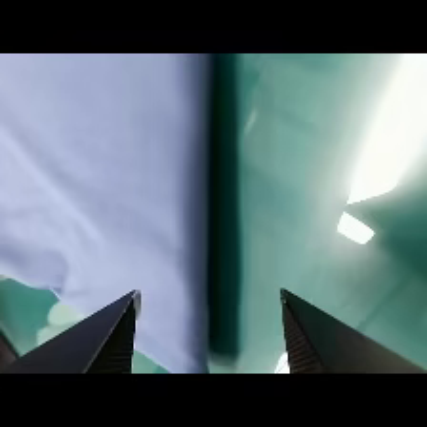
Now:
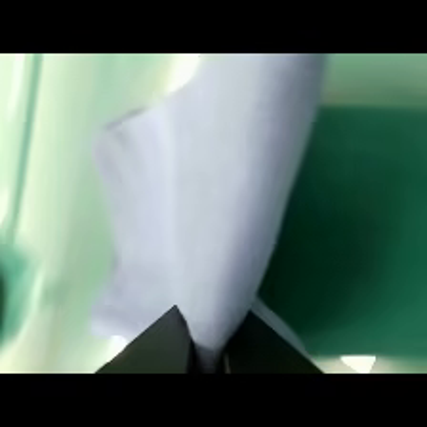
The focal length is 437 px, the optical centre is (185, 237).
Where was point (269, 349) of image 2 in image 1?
on the gripper
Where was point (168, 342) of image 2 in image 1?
on the gripper
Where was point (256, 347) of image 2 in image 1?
on the gripper
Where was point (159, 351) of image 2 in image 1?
on the gripper
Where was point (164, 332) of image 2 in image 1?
on the gripper
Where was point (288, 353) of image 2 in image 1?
on the gripper
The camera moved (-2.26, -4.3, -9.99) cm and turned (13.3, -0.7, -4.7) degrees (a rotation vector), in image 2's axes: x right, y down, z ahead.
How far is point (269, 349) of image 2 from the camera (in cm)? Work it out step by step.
Match in image 1: it moves with the camera, so can't triangulate
Estimated depth ≈ 11.4 cm
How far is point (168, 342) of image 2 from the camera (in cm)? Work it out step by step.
Match in image 1: it moves with the camera, so can't triangulate
Estimated depth ≈ 12.1 cm
